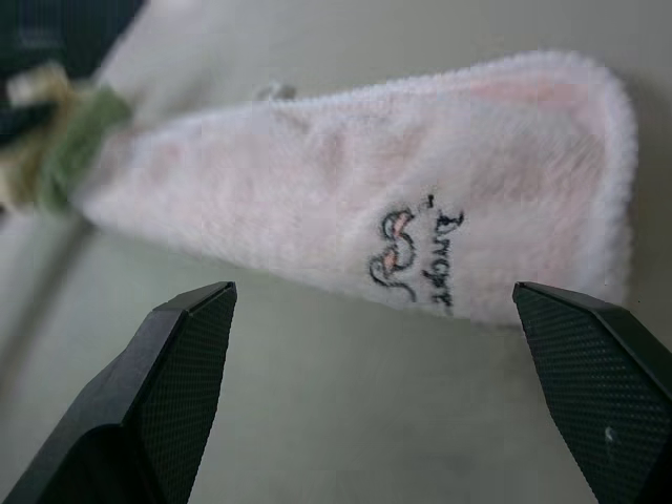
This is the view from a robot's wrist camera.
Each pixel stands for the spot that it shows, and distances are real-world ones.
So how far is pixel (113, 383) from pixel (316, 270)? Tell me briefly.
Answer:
Pixel (113, 383) and pixel (316, 270) sit about 104 millimeters from each other.
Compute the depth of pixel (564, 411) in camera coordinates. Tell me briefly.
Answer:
Pixel (564, 411) is at a depth of 82 millimeters.
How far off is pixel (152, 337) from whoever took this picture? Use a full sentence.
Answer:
The estimated depth of pixel (152, 337) from the camera is 69 millimeters.
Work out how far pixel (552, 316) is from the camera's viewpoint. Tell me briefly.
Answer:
Pixel (552, 316) lies at roughly 85 millimeters from the camera.
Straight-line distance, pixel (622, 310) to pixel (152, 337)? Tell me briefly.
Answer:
The straight-line distance between pixel (622, 310) and pixel (152, 337) is 83 millimeters.
